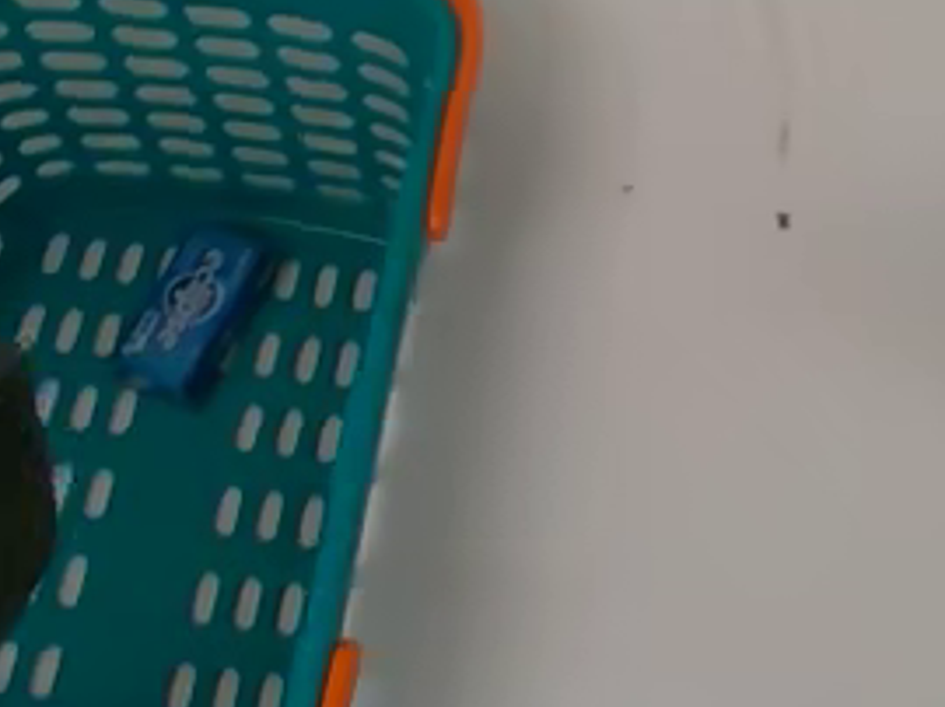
Need the blue box seen at (x=204, y=316)'s length. Roughly is fine. I'd guess 0.08 m.
How much jaw opening does the blue box seen at (x=204, y=316) require? Roughly is fine. Somewhere near 0.04 m.
distance from camera to the blue box seen at (x=204, y=316)? Roughly is fine. 0.60 m, roughly.
